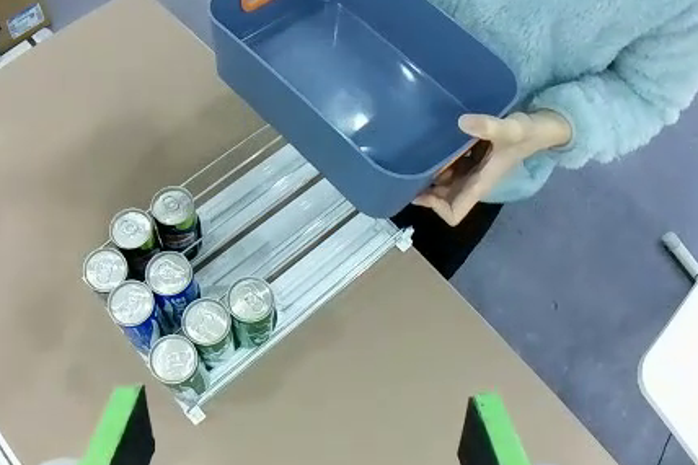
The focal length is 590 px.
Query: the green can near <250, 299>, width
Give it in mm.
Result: The green can near <250, 299>: about 47mm.
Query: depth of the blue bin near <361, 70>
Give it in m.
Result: Close to 0.641m.
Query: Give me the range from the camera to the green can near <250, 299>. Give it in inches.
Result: About 24.4in from the camera.
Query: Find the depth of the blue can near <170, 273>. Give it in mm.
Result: Approximately 626mm.
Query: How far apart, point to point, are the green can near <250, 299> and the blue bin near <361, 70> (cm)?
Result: Close to 28.2cm.
